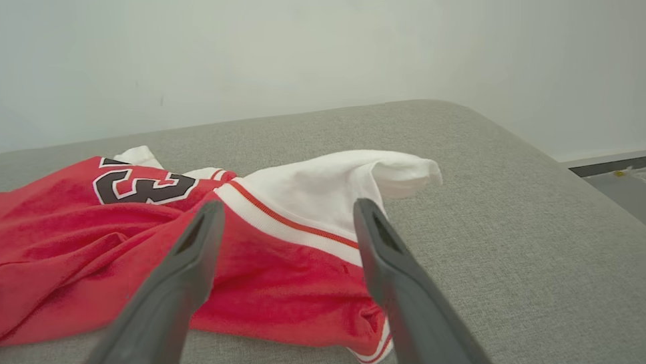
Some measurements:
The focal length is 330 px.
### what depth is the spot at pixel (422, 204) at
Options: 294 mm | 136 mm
294 mm

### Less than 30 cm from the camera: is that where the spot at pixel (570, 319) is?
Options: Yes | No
Yes

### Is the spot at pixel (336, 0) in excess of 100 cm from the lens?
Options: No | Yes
No

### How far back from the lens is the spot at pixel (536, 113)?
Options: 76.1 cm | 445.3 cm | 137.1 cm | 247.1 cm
76.1 cm

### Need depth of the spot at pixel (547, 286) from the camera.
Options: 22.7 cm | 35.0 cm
22.7 cm

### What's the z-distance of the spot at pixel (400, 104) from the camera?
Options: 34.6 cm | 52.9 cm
52.9 cm

